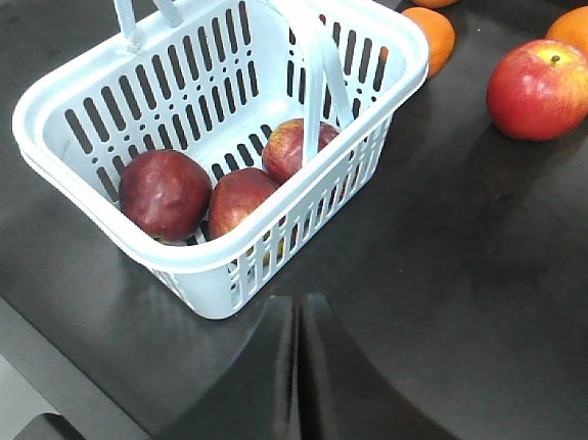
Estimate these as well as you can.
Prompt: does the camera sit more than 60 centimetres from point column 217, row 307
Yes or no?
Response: No

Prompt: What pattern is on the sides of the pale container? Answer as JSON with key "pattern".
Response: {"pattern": "rows of narrow slots"}

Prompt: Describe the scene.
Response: A pale plastic container with slotted sides and a handle sits on a dark tabletop, holding several dark red fruits. A shiny red fruit and some orange fruits lie on the table near the top right. Dark gripper parts reach in from the bottom edge.

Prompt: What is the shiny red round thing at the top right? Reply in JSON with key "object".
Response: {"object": "apple"}

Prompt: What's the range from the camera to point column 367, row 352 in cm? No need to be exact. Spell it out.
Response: Forty centimetres

